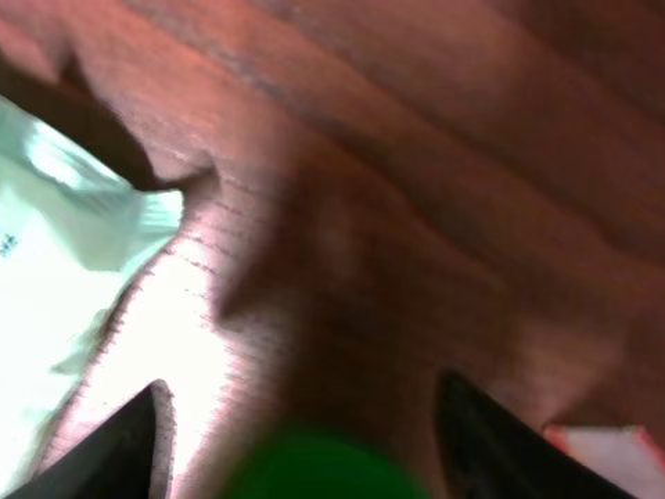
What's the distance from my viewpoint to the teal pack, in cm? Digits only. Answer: 8.1
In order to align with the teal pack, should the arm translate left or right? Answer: left
